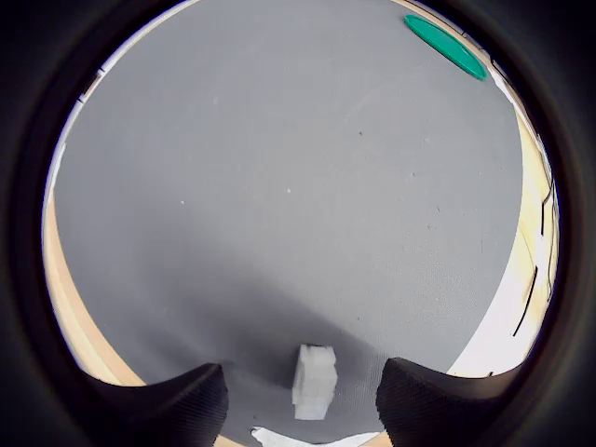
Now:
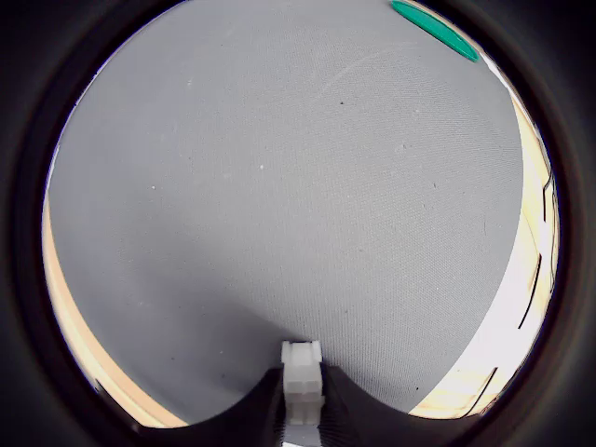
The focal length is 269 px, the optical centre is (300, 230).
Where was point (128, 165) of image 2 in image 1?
[153, 176]
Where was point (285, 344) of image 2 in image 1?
[303, 346]
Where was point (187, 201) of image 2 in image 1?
[217, 217]
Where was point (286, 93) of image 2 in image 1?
[310, 120]
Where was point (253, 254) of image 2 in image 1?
[279, 267]
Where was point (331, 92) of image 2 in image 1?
[350, 121]
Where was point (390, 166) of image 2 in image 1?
[401, 192]
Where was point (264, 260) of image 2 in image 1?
[289, 273]
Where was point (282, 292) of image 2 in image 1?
[303, 301]
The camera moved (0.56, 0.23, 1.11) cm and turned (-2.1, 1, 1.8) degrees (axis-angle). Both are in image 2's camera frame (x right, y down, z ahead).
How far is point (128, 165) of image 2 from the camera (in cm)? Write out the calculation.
Match in image 1: (153, 176)
Lens distortion: too large to triangulate
Depth by eye ~ 7.8 cm
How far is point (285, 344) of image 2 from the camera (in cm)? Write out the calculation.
Match in image 1: (303, 346)
Lens distortion: too large to triangulate
Depth by eye ~ 7.8 cm
